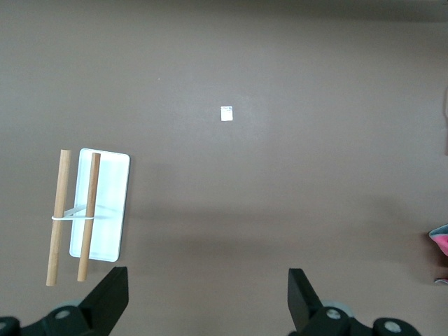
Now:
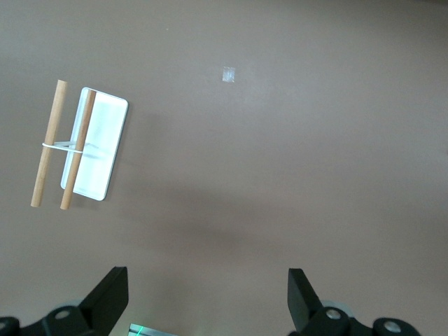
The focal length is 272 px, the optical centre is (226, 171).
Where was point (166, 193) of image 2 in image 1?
[182, 241]
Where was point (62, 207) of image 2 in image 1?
[79, 279]
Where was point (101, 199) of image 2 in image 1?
[116, 259]
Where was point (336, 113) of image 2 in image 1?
[336, 133]
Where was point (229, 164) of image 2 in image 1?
[242, 201]
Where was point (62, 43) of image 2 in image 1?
[54, 108]
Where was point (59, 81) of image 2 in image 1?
[62, 151]
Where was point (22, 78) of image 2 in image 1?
[15, 149]
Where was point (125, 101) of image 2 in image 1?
[127, 156]
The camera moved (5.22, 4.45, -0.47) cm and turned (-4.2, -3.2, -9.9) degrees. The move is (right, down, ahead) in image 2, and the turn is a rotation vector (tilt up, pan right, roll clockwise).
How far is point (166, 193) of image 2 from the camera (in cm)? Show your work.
In image 1: (182, 241)
Lens distortion: small
Without the rotation = (182, 241) rotated by (4.2, 3.2, 9.9) degrees = (189, 213)
Shift in x = 189 - 166 = 23 px
Pixels from centre = 189 - 226 = -37 px
Depth = (focal length * move right - pixels from centre * move ahead) / shift = (272 * 5.22 - (-37) * (-0.47)) / 23 = (1419.84 - 17.39) / 23 = 1402.45 / 23 = 61.0 cm
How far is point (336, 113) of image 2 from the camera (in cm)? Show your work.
In image 1: (336, 133)
Lens distortion: small
Without the rotation = (336, 133) rotated by (4.2, 3.2, 9.9) degrees = (362, 133)
Shift in x = 362 - 336 = 26 px
Pixels from centre = 362 - 226 = 136 px
Depth = (focal length * move right - pixels from centre * move ahead) / shift = (272 * 5.22 - 136 * (-0.47)) / 26 = (1419.84 - (-63.92)) / 26 = 1483.76 / 26 = 57.1 cm
